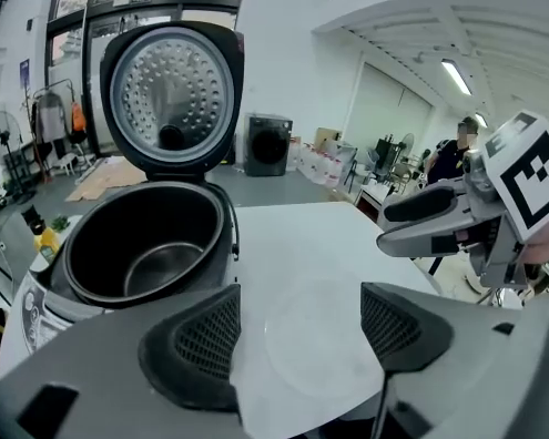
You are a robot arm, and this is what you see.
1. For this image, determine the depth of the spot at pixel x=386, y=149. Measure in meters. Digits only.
3.085
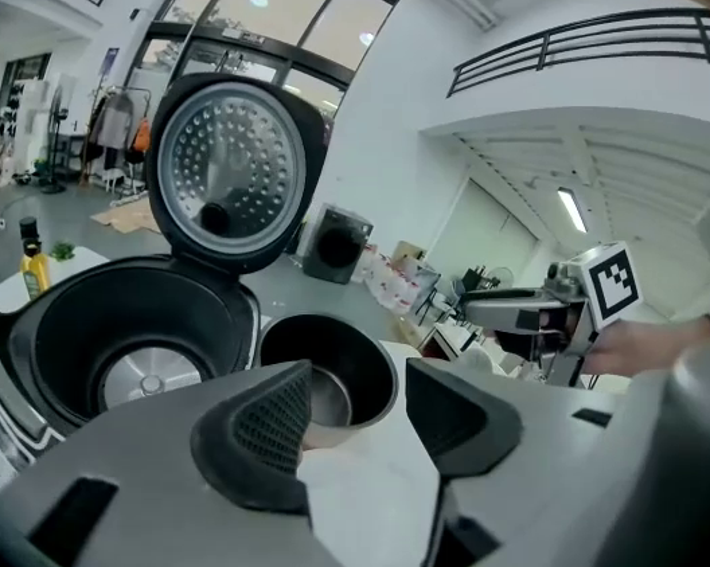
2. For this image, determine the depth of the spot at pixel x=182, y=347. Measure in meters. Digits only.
0.275
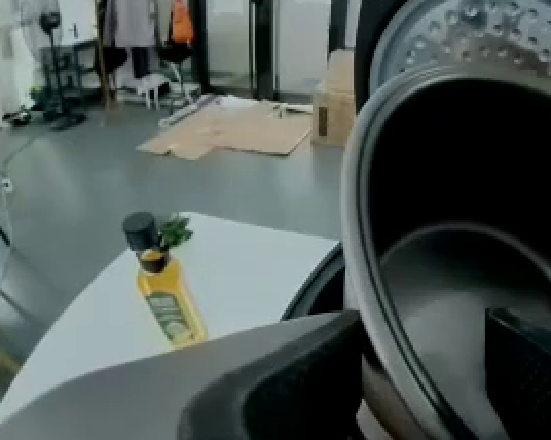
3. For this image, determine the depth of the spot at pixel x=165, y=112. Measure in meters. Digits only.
3.314
